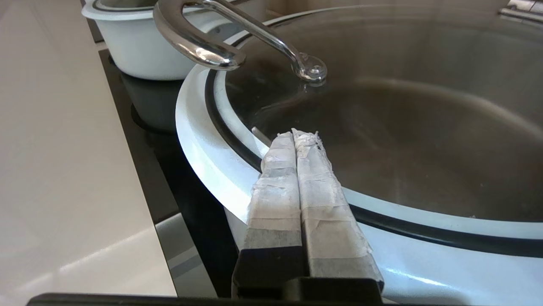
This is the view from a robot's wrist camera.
Distance of the point at (45, 22) from the lens? Answer in a sentence.
Answer: I'd say 93.1 cm.
Say how far the point at (207, 235) is from the point at (45, 22). Answer in a sentence.
Answer: The distance is about 112.9 cm.
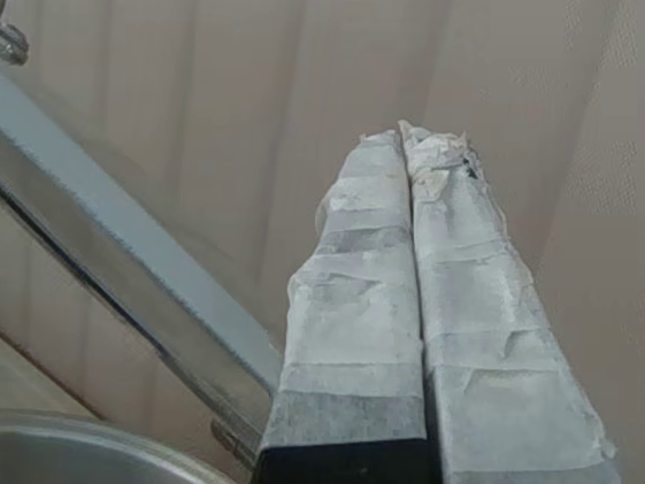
Distance of the point at (286, 75) from the lens? Answer in a sentence.
Answer: I'd say 36.7 cm.
Say how far the point at (189, 196) is from the point at (640, 337). Answer in a sentence.
Answer: The distance is about 26.2 cm.
